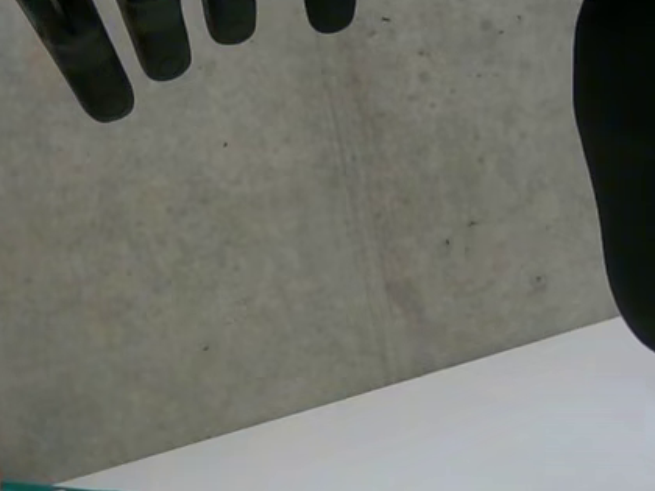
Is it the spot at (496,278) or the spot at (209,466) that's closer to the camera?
The spot at (209,466)
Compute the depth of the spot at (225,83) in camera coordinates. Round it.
Approx. 68 centimetres
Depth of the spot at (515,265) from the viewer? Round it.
Approx. 77 centimetres
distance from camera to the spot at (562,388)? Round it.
Approx. 60 centimetres
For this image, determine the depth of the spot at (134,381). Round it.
Approx. 67 centimetres
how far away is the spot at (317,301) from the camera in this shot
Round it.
Approx. 72 centimetres
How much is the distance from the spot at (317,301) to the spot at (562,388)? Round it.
Approx. 28 centimetres
